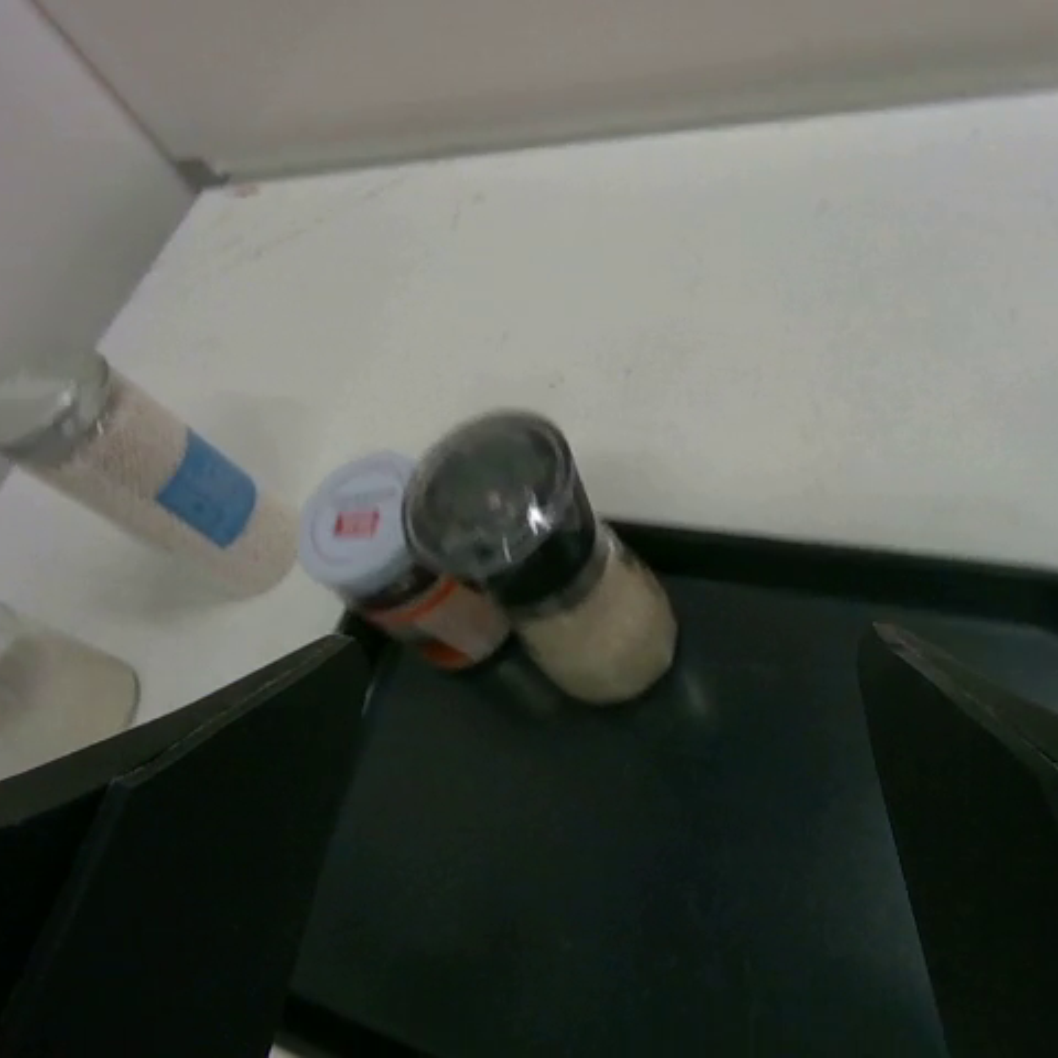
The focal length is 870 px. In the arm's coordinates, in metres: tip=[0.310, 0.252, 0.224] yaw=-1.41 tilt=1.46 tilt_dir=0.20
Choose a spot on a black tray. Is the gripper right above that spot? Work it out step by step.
Black tray: at (657, 876)
Going straight down, the gripper lands at: (815, 887)
Gap right in the picture ≈ -0.059 m
Gap up in the picture ≈ 0.009 m
Picture right, in the arm's axes = (cos(yaw), sin(yaw)) = (cos(-1.41), sin(-1.41)) = (0.160, -0.987)
Picture up, in the arm's axes = (-sin(yaw), cos(yaw)) = (0.987, 0.160)
Move = gap right × picture right + gap up × picture up = -0.059 × (0.160, -0.987) + 0.009 × (0.987, 0.160) = (-0.001, 0.060) m
Goal = tip + move = (0.310, 0.252) + (-0.001, 0.060) = (0.309, 0.312) m
Length of the move = √((-0.001)² + 0.060²) = 0.060 m
Lined up (within 0.02 m)? 0.060 ≥ 0.02, so no
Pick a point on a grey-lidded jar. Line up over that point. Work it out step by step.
Grey-lidded jar: at (499, 516)
Going straight down, the gripper lands at: (815, 887)
Gap right in the picture ≈ -0.066 m
Gap up in the picture ≈ 0.092 m
Picture right, in the arm's axes = (cos(yaw), sin(yaw)) = (cos(-1.41), sin(-1.41)) = (0.160, -0.987)
Picture up, in the arm's axes = (-sin(yaw), cos(yaw)) = (0.987, 0.160)
Move = gap right × picture right + gap up × picture up = -0.066 × (0.160, -0.987) + 0.092 × (0.987, 0.160) = (0.080, 0.080) m
Goal = tip + move = (0.310, 0.252) + (0.080, 0.080) = (0.390, 0.332) m
Length of the move = √(0.080² + 0.080²) = 0.113 m
Lined up already (within 0.02 m)? 0.113 ≥ 0.02, so no
